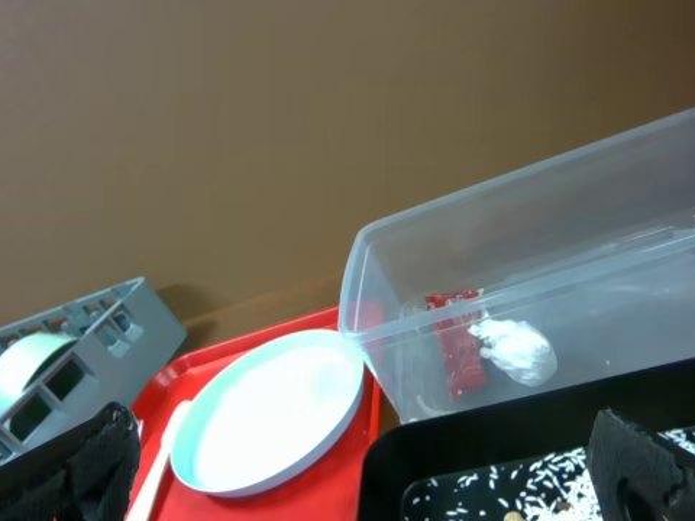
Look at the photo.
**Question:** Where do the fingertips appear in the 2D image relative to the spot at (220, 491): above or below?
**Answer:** above

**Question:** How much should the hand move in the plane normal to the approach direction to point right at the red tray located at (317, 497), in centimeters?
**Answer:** left 3.2 centimeters, down 21.2 centimeters

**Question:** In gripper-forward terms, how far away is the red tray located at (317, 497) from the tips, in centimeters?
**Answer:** 15.3 centimeters

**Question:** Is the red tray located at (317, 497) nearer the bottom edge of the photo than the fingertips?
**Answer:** yes

